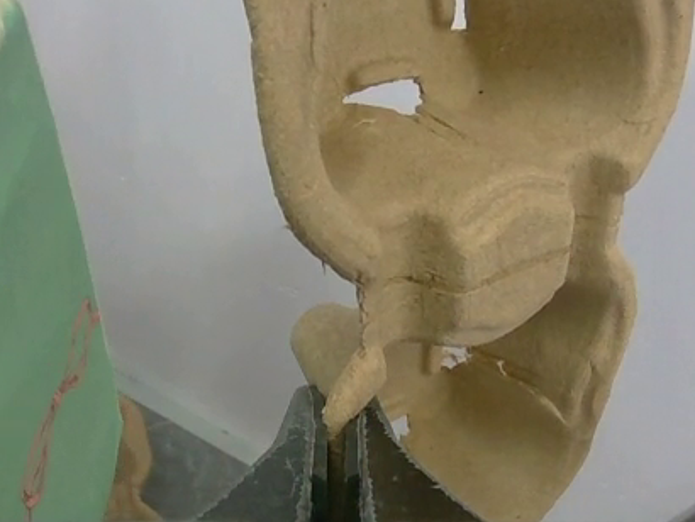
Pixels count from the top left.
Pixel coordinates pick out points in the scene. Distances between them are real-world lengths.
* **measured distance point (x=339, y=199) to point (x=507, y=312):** 4.8 centimeters
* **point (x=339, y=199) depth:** 10.9 centimeters
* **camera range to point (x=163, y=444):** 61.8 centimeters
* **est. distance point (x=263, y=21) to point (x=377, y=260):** 4.4 centimeters
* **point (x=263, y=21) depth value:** 9.4 centimeters
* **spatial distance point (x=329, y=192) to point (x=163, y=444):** 57.2 centimeters
